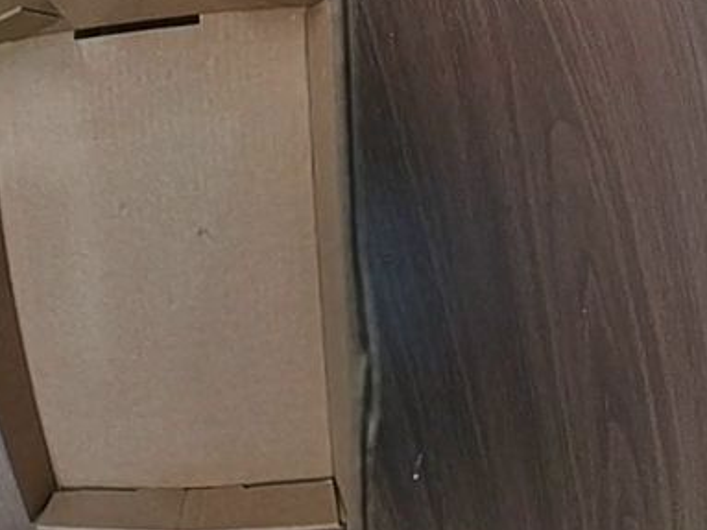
Operator: How far from the camera would you say the point at column 654, row 290 is (m)? Just the number.
Robot: 0.360
Operator: How far is the point at column 611, row 289 from me, looking through this camera (m)? Just the number.
Robot: 0.350
Operator: what is distance between the point at column 416, row 327 and the point at column 611, row 289
Measure in m. Just the number.
Robot: 0.129
Operator: The point at column 416, row 327 — depth (m)? Just the number.
Robot: 0.311
Operator: How far is it from the point at column 497, row 525 over to the point at column 558, row 301 (m)? Just the number.
Robot: 0.129
Operator: Which object, the point at column 497, row 525 or the point at column 146, row 65, has more distance to the camera?
Robot: point at column 497, row 525
Operator: distance from camera to the point at column 654, row 56 (m)? Just the number.
Robot: 0.376
